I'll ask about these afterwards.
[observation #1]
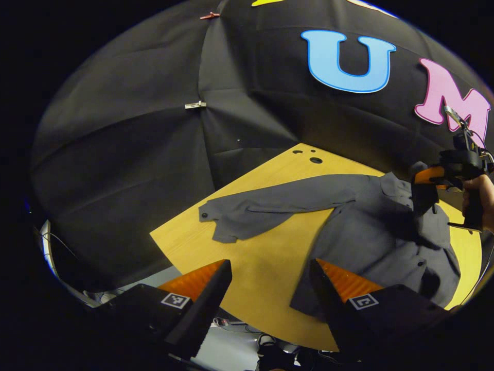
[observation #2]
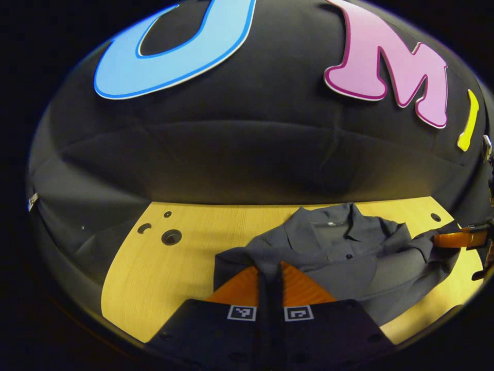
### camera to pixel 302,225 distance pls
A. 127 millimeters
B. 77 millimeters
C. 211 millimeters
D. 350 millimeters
D

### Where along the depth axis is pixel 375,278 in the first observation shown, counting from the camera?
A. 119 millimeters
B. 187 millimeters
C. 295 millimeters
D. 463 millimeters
B

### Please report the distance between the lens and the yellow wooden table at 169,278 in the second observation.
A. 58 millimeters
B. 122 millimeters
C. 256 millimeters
C

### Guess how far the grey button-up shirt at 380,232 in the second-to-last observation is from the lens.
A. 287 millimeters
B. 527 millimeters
A

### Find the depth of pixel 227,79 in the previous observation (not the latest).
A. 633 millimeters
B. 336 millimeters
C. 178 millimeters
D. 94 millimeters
A

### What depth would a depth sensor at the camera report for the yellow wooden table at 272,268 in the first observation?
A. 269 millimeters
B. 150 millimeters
A

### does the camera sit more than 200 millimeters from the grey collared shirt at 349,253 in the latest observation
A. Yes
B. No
A

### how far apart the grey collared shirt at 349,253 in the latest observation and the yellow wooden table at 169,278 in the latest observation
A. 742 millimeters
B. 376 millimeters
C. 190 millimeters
B

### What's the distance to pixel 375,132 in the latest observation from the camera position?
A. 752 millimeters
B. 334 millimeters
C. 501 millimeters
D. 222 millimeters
D

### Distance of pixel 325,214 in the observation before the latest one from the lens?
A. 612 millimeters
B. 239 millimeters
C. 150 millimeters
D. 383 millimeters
D

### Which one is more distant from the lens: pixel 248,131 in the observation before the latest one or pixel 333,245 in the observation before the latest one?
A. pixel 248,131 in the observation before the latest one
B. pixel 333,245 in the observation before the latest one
A

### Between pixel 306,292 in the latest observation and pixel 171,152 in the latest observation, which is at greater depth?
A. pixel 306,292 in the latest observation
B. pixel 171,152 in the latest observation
B

